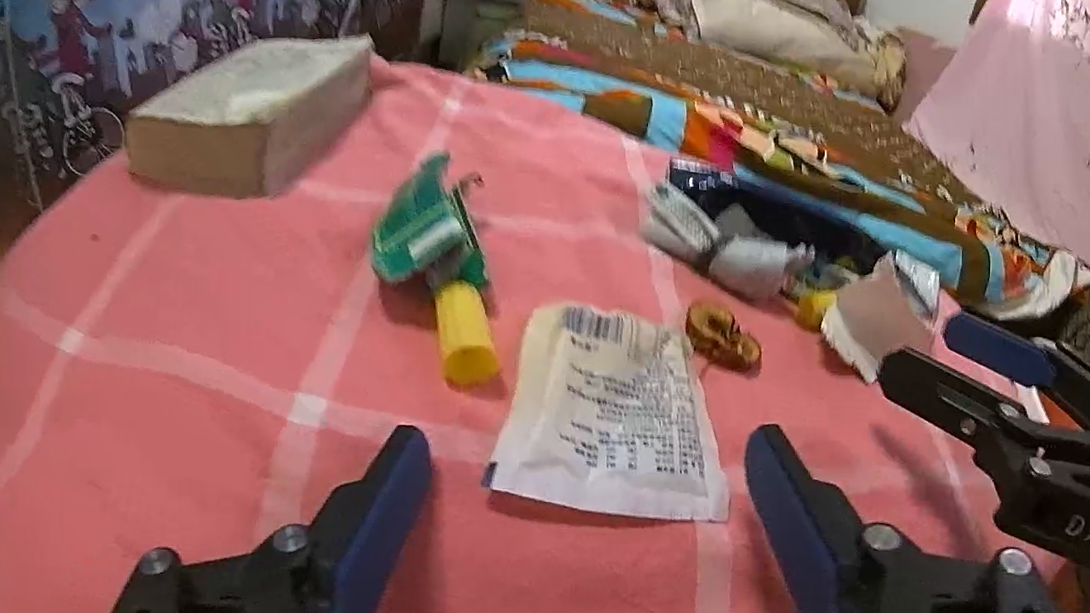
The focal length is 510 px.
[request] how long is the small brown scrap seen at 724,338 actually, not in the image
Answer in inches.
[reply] Somewhere around 1.3 inches.
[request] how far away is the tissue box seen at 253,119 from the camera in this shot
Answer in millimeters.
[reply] About 164 millimeters from the camera.
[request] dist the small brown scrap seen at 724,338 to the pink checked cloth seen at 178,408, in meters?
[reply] Around 0.172 meters, point to point.
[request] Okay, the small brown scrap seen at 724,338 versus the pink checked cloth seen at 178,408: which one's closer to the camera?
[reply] The pink checked cloth sits closer.
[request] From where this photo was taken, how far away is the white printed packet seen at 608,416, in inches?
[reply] I'd estimate 5.3 inches.
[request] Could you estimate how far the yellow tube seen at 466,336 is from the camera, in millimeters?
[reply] The yellow tube seen at 466,336 sits about 136 millimeters away.
